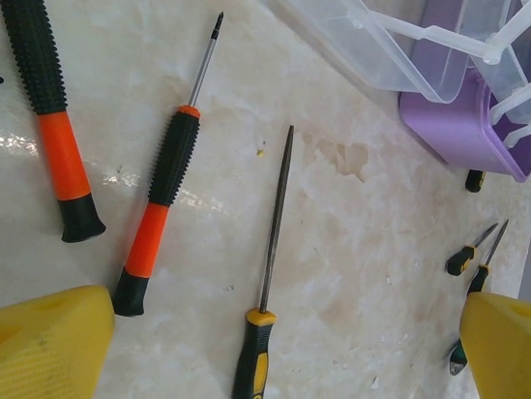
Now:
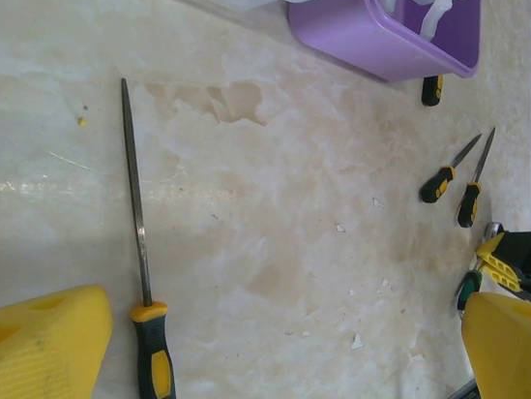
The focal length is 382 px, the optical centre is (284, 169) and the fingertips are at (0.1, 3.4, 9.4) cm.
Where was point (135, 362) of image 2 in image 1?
[237, 358]
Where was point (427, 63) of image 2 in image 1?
[495, 163]
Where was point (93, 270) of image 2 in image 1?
[234, 273]
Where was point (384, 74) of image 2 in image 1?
[449, 159]
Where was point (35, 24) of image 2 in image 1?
[253, 72]
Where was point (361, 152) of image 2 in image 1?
[417, 219]
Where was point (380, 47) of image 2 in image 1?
[467, 143]
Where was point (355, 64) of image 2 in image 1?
[432, 146]
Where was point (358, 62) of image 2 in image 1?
[436, 146]
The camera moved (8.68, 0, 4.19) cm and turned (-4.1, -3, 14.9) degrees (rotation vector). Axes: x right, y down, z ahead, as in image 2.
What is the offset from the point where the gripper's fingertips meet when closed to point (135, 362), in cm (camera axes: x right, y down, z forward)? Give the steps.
Match in image 1: (237, 358)
Lens distortion: small
Without the rotation = (237, 358) rotated by (4.1, 3, -14.9) degrees = (303, 328)
Parallax in x = 303 - 135 = 168 px
Pixels from centre = 303 - 284 = 19 px
Depth = (focal length * move right - pixels from centre * move ahead) / parallax = (382 * 8.68 - 19 * 4.19) / 168 = (3315.76 - 79.61) / 168 = 3236.15 / 168 = 19.3 cm
Right of the camera ≈ -7.6 cm
Down from the camera ≈ 9.9 cm
From the fingertips = (right, down, depth) - fingertips = (-7.6, 9.9, 19.3) - (0.1, 3.4, 9.4) = (-7.7, 6.5, 9.9) cm
Would the fingertips close on that exact spot? no
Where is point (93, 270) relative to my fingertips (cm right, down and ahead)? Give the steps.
Match in image 1: (234, 273)
Lens distortion: small
Without the rotation = (234, 273) rotated by (4.1, 3, -14.9) degrees = (279, 251)
Parallax in x = 279 - 93 = 186 px
Pixels from centre = 279 - 284 = -5 px
Depth = (focal length * move right - pixels from centre * move ahead) / parallax = (382 * 8.68 - (-5) * 4.19) / 186 = (3315.76 - (-20.95)) / 186 = 3336.71 / 186 = 17.9 cm
Right of the camera = (x - centre x) * depth / focal length = (93 - 284) * 17.9 / 382 = -8.9 cm
Down from the camera = (y - centre y) * depth / focal length = (270 - 169) * 17.9 / 382 = 4.7 cm
From the fingertips = (right, down, depth) - fingertips = (-8.9, 4.7, 17.9) - (0.1, 3.4, 9.4) = (-9.0, 1.3, 8.5) cm
Would the fingertips close on that exact spot? no
